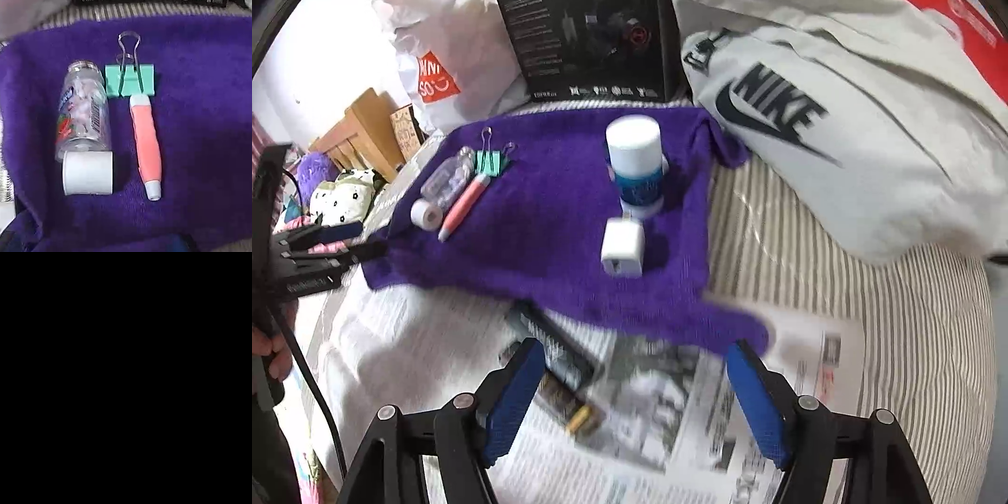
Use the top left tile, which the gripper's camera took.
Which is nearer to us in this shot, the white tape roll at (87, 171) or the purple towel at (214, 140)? The nearer one is the white tape roll.
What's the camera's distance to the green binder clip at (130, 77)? Around 22.2 cm.
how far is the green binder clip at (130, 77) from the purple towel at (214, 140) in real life I get 8.6 cm.
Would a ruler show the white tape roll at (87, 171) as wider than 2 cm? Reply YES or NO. YES
